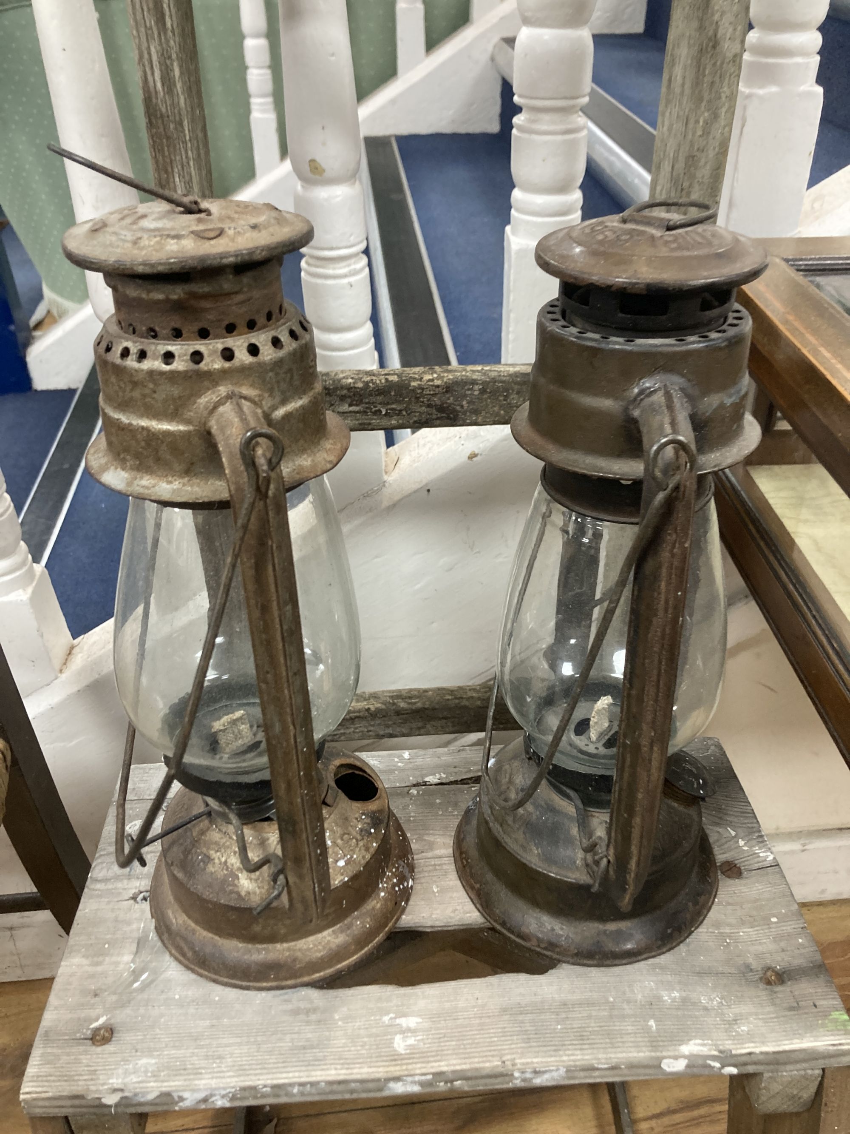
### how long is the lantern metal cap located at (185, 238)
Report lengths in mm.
roughly 94 millimetres

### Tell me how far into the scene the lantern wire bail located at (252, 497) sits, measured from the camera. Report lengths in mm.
roughly 446 millimetres

